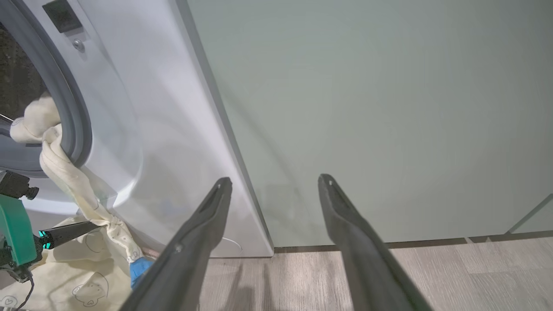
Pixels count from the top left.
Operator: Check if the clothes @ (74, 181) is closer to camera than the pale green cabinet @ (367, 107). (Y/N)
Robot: N
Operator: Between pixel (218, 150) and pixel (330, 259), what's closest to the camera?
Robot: pixel (218, 150)
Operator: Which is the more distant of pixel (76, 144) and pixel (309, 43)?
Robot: pixel (76, 144)
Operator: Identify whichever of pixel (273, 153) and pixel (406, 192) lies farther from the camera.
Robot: pixel (406, 192)
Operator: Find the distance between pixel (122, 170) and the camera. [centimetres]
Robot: 29.3 centimeters
